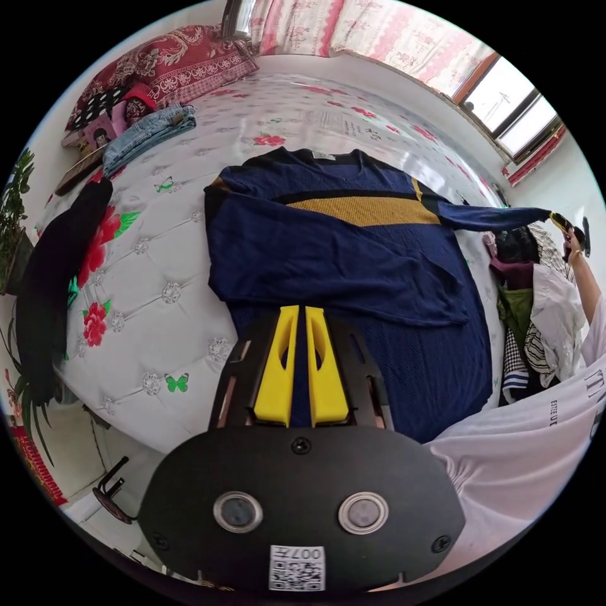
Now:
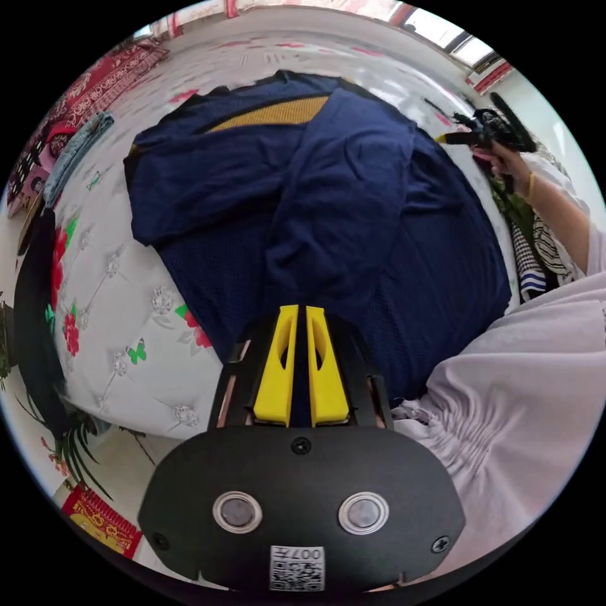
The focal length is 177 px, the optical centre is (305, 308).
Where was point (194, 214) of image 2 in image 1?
[271, 291]
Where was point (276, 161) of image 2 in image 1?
[343, 266]
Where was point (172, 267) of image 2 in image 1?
[240, 327]
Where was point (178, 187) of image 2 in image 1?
[260, 255]
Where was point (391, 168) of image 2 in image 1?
[423, 286]
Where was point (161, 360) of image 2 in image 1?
[204, 397]
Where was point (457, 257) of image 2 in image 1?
[452, 364]
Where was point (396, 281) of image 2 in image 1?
[402, 381]
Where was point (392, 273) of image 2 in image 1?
[401, 374]
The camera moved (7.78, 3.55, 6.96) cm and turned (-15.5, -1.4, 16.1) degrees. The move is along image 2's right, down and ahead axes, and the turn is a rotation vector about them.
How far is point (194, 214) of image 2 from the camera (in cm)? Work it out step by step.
Same point in image 1: (271, 291)
Lens distortion: too large to triangulate
Depth by eye ≈ 17.6 cm
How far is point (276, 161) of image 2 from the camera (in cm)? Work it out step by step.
Same point in image 1: (343, 266)
Lens distortion: too large to triangulate
Depth by eye ≈ 19.2 cm
